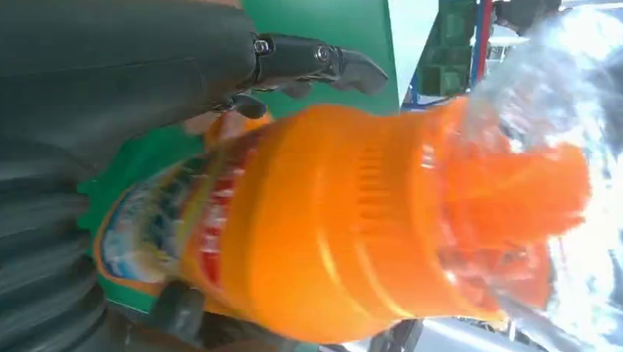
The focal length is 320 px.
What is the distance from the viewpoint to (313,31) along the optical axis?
527 mm

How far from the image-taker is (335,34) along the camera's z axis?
594 millimetres

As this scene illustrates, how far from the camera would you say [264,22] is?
42.0 cm

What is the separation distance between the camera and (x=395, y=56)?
869 mm
